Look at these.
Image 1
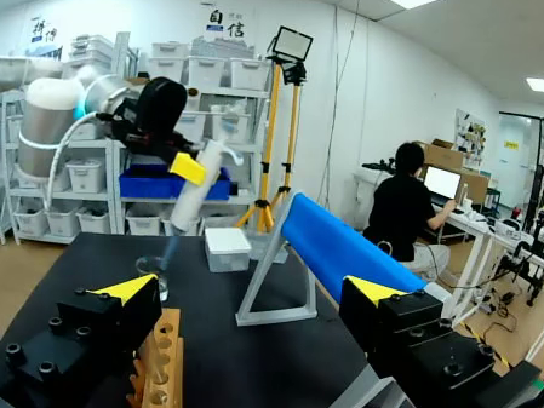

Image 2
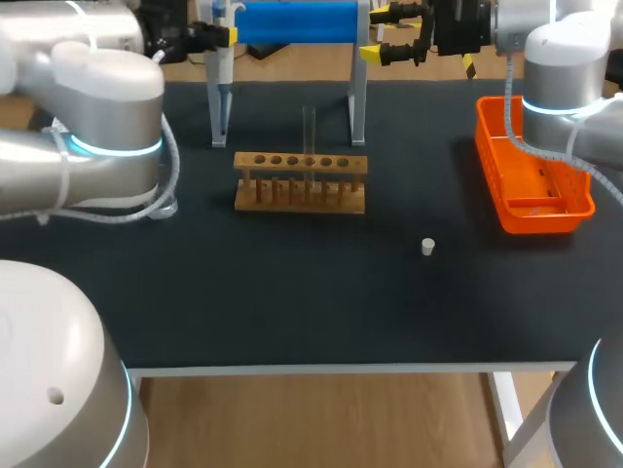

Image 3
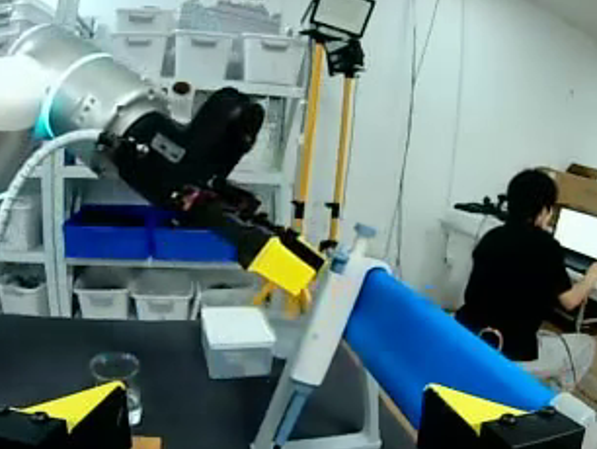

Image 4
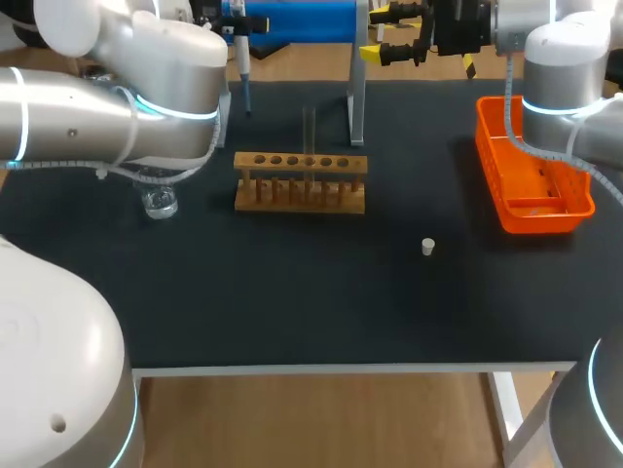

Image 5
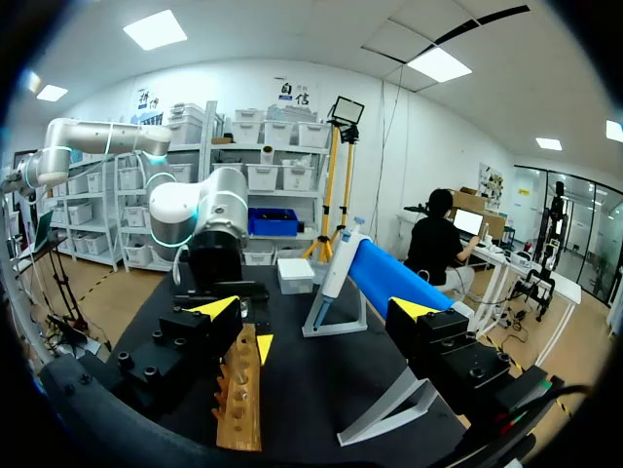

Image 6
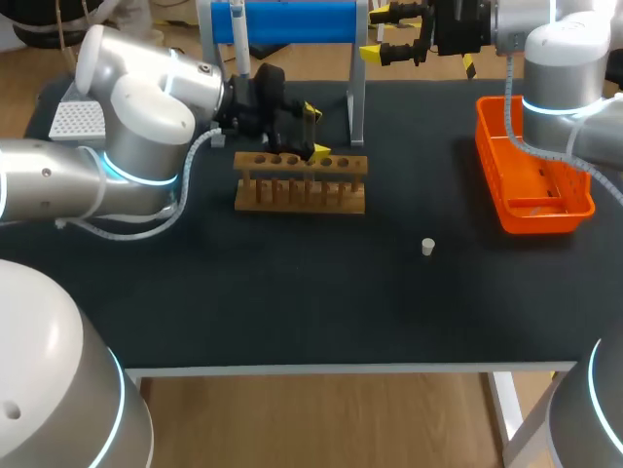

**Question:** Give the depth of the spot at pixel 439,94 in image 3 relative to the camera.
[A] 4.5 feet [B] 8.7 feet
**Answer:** [B]

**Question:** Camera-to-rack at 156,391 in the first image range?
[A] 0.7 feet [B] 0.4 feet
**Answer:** [A]

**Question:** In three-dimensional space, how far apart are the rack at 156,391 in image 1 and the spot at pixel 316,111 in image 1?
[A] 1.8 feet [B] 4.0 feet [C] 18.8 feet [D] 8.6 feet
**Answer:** [D]

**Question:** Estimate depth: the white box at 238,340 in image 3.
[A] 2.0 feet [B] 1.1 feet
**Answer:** [A]

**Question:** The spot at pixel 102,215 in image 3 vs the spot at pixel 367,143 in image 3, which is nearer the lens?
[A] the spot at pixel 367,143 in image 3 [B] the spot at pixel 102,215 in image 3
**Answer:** [B]

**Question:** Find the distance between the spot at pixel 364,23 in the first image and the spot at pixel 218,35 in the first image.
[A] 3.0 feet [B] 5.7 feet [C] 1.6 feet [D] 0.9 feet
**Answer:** [B]

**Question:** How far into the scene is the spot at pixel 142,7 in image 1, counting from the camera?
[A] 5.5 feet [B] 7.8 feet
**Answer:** [A]

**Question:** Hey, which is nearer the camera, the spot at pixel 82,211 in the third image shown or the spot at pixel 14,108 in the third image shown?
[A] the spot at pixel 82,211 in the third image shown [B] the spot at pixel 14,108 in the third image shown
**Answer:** [B]

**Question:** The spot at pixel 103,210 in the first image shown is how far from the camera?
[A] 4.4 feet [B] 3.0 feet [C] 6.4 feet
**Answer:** [C]

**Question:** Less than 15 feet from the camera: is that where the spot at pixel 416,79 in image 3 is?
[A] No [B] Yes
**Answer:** [B]

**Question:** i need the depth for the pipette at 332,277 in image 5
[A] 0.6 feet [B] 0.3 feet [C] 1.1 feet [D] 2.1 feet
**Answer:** [C]

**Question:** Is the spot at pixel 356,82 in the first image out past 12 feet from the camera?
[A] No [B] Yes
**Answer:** [A]

